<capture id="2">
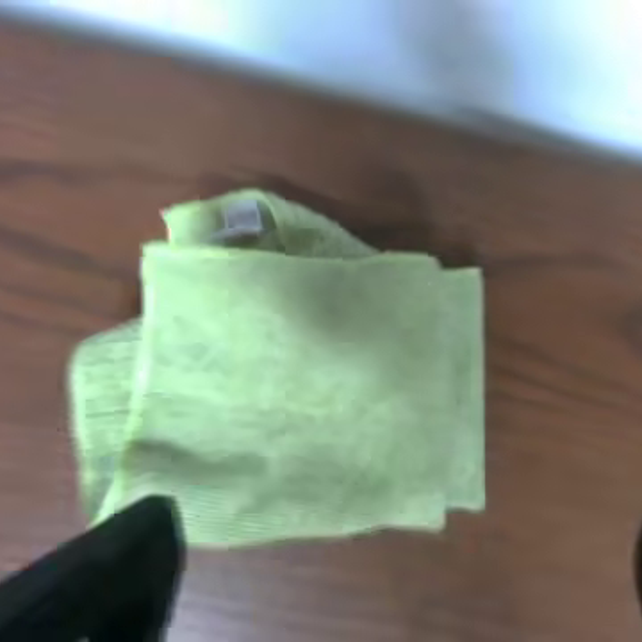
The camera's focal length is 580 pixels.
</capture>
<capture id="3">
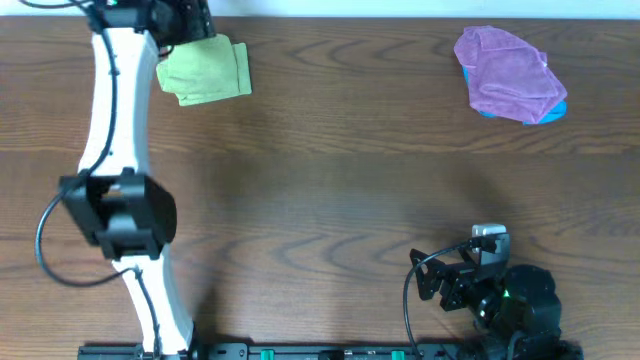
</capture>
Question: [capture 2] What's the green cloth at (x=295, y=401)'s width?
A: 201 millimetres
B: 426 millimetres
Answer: A

